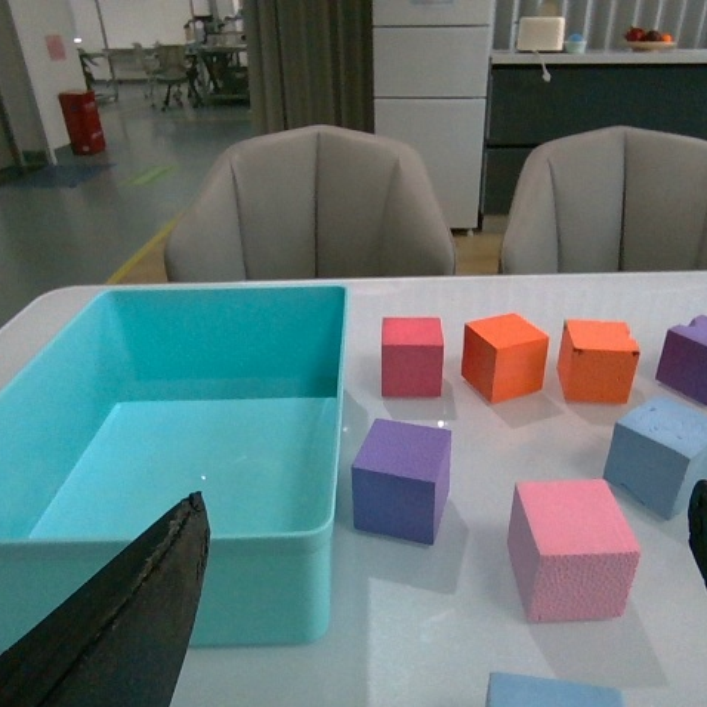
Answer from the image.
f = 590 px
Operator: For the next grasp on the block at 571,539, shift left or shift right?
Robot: right
